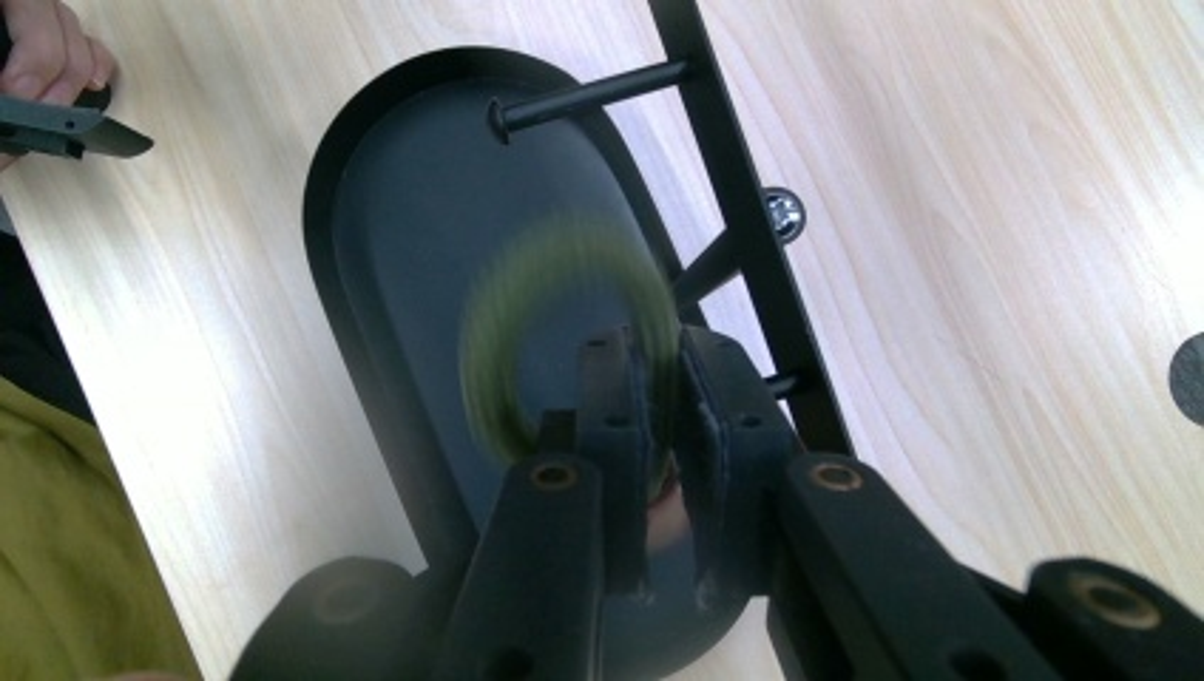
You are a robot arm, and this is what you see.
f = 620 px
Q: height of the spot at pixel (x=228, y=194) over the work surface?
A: 0.0 cm.
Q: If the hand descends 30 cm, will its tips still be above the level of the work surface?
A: Nope.
